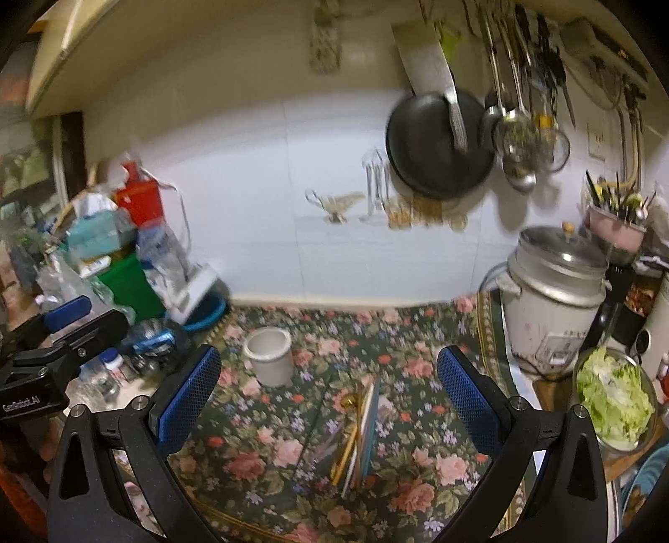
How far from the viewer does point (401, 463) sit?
307mm

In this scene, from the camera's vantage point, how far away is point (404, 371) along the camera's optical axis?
486mm

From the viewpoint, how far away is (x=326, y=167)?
0.527 metres

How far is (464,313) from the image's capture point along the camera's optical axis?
521 mm

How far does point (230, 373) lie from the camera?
51.0cm

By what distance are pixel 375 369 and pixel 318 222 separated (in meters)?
0.348

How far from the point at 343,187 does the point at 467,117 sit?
1.000 ft

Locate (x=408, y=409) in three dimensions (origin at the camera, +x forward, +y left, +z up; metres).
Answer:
(0.394, -0.143, -0.234)

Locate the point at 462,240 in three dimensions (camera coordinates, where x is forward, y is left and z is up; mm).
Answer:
(541, -316, 83)

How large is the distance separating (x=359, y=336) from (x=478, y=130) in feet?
1.704

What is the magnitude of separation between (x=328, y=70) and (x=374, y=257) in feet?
1.466

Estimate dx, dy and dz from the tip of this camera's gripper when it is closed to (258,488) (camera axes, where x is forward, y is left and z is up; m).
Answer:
(0.152, 0.105, -0.284)

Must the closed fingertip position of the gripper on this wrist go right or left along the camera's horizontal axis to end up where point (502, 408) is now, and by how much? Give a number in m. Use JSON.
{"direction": "right", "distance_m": 0.057}

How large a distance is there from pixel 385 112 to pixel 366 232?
0.903ft

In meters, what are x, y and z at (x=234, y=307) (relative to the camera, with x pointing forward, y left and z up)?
(0.732, 0.274, -0.094)

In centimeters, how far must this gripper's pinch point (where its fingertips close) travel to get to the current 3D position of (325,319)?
54.5

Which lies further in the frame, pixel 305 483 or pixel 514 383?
pixel 514 383

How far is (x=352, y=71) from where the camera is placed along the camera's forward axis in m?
0.413

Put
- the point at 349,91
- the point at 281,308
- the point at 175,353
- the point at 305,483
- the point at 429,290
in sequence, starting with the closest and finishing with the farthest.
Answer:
the point at 305,483, the point at 349,91, the point at 175,353, the point at 429,290, the point at 281,308

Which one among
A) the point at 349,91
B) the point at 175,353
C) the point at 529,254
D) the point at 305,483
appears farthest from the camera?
the point at 175,353

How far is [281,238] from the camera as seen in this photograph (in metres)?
0.625

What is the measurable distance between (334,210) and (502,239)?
0.417 m

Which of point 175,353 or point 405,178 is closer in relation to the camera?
point 405,178

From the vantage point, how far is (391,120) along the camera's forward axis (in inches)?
15.79

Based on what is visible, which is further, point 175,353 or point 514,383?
point 175,353

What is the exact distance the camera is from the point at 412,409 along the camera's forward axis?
39.4 centimetres

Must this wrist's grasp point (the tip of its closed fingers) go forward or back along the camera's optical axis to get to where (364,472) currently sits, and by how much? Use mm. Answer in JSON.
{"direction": "forward", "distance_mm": 171}
